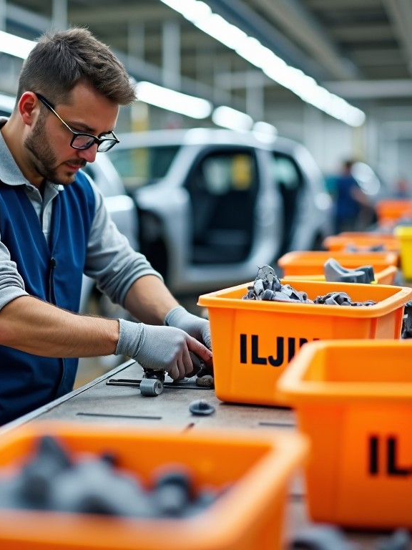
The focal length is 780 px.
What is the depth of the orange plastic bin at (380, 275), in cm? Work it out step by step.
Edge pixels: (284, 275), (396, 274)
Real span ≈ 33.9 cm
Apparent span = √((396 − 284)² + (275 − 274)²) = 112 px
Depth = focal length × real span / apparent span = 780 × 33.9 / 112 = 236.1 cm
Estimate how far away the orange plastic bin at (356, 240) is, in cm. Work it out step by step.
Edge pixels: (323, 241), (398, 241)
Real span ≈ 36.0 cm
Apparent span = 398 − 323 = 75 px
Depth = focal length × real span / apparent span = 780 × 36.0 / 75 = 374.4 cm
